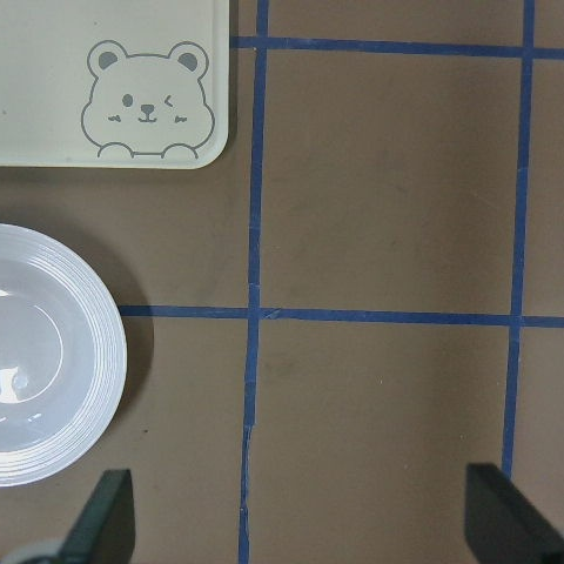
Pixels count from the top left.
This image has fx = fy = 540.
Prompt: Which vertical edge of the picture, right or left, is nearest to the round plate at pixel (x=2, y=349)?
Response: left

Prompt: Between saying the tray at pixel (x=15, y=82) is on the photo's right and saying it is on the photo's left, which is the mistake, the second or the first?
Response: the first

